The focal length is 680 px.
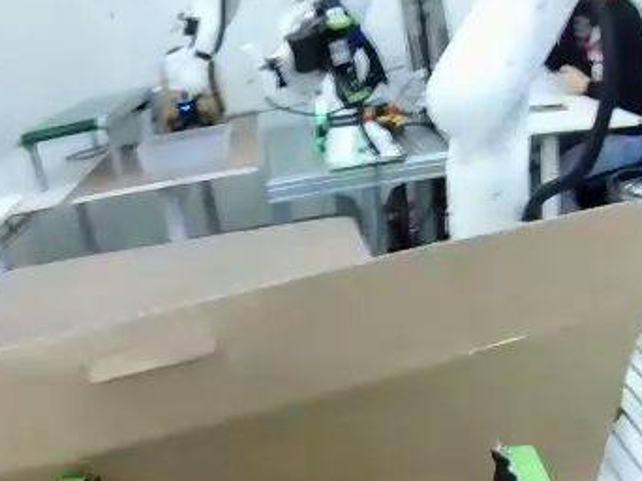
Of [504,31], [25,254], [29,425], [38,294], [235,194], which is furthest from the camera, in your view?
[235,194]

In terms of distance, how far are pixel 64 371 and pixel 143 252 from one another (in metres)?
0.934

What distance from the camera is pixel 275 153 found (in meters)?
2.317

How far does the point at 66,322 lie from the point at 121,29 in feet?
9.021

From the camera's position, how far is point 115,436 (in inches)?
4.92

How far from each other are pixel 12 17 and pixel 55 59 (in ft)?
1.056

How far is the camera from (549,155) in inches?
85.86

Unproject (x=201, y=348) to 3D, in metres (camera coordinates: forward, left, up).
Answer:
(0.124, 0.022, -0.020)

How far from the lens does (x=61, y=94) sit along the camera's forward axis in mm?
3298

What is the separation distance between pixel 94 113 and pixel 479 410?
220.4 centimetres

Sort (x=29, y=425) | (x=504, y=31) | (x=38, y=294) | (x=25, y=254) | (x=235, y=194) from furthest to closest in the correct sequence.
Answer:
(x=235, y=194) → (x=25, y=254) → (x=38, y=294) → (x=504, y=31) → (x=29, y=425)

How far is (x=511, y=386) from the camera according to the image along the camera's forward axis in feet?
0.456

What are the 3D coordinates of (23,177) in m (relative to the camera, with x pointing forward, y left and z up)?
(2.081, 0.966, 0.221)

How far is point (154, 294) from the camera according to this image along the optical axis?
2.825 feet

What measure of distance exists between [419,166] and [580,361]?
1.901 metres

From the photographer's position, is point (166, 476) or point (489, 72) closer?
point (166, 476)

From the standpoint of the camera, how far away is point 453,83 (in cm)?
78.0

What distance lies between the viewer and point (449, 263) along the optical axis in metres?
0.130

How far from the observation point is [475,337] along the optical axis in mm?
133

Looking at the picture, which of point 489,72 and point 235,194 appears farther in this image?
point 235,194

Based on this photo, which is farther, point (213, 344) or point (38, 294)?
point (38, 294)

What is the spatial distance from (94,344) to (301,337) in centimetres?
3.9

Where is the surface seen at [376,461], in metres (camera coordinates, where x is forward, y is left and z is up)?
(0.142, -0.013, -0.047)
